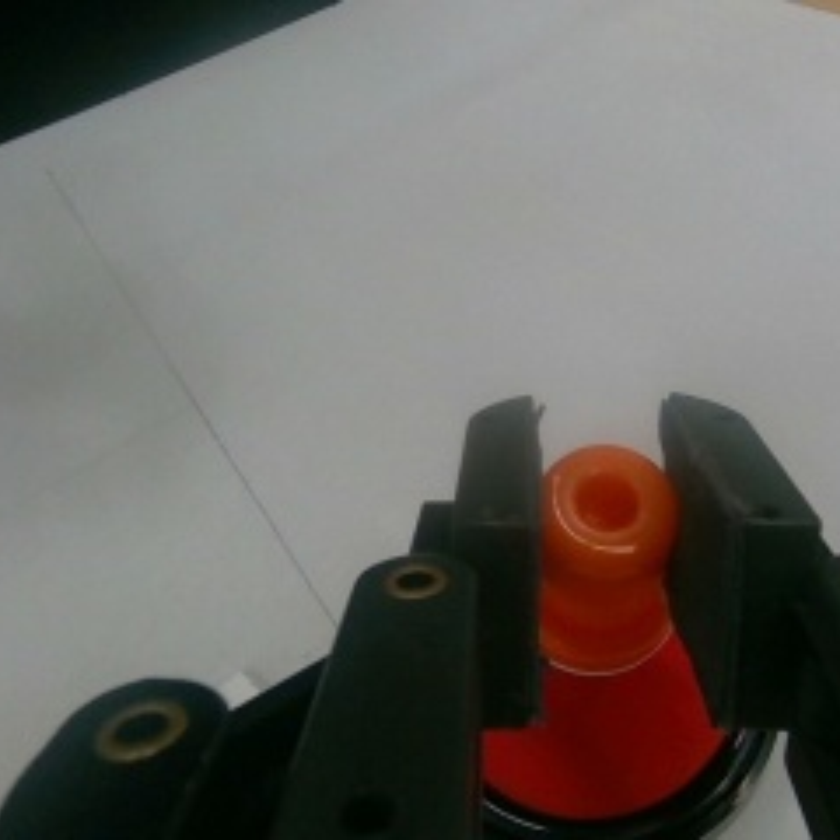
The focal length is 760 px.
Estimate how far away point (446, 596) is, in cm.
6.8
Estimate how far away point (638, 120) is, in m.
0.285
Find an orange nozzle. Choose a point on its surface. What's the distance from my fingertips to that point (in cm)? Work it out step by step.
Where the fingertips would meet: at (594, 463), depth: about 11.2 cm
Orange nozzle: at (610, 505), depth: about 9.5 cm
Forward = object depth - fingertip depth = 9.5 - 11.2 = -1.7 cm
Right of the fingertips: about 0.1 cm
Down from the fingertips: about 0.4 cm
Total distance = sqrt(forward^2 + right^2 + down^2) = sqrt((-1.7)^2 + 0.1^2 + 0.4^2) = 1.7 cm
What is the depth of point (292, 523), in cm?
18.5
